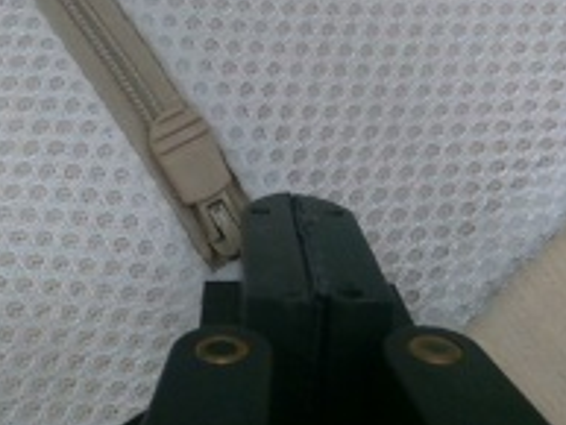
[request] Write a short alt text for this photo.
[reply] A dark gripper points at the end of a beige zipper lying on white mesh fabric.
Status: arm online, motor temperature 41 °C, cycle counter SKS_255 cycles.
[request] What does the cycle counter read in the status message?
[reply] The cycle counter reads SKS_255 cycles.
[request] What's the distance between the surface at (312, 335) and the zipper slider located at (192, 168)? In m, please.
[reply] 0.049 m
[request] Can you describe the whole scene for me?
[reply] A dark two-fingered gripper reaches in from the bottom of the view, its fingers close together. Beyond it, a beige zipper with a matching slider lies on a white mesh material. A pale tan surface shows at the right edge.
[request] Does the surface at (312, 335) lie beyond 0.12 m of the camera? Write 1 for yes and 0 for no.
[reply] 0
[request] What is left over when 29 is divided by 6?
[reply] A remainder of 5
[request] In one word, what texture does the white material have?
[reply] Mesh
